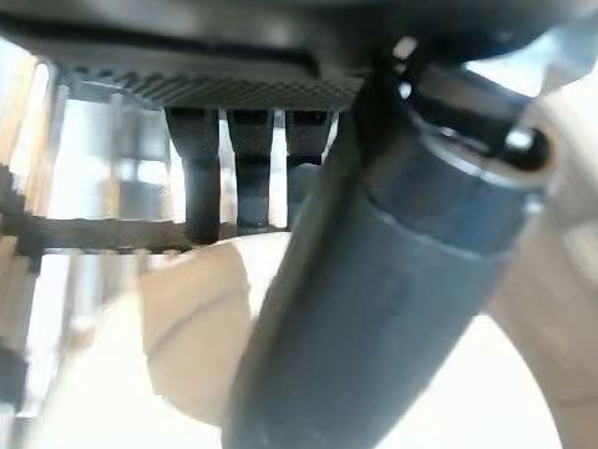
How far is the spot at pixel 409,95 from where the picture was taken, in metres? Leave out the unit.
0.051

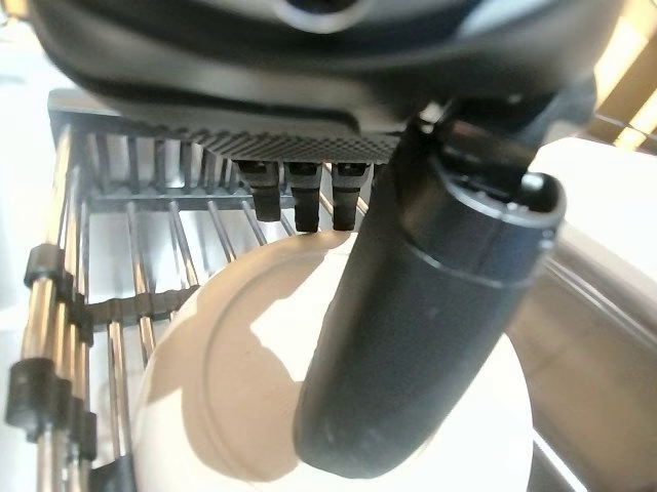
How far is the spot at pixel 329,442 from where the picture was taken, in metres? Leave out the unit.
0.083

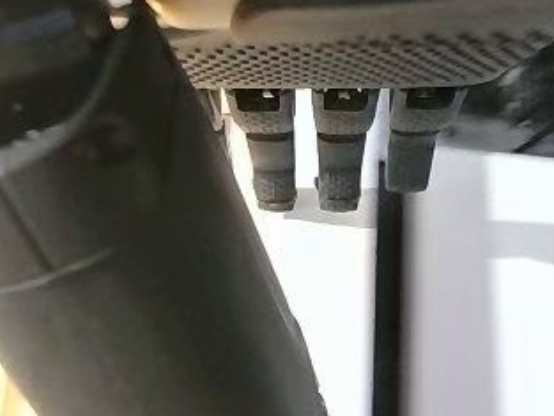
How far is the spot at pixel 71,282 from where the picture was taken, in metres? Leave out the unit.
0.052

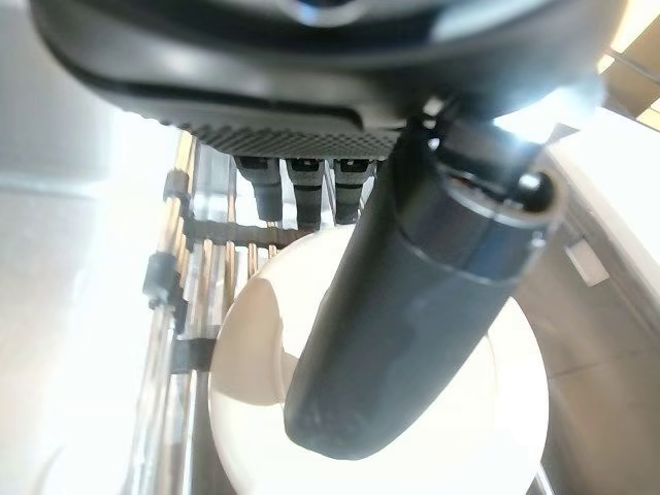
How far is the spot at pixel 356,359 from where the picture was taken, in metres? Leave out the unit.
0.065

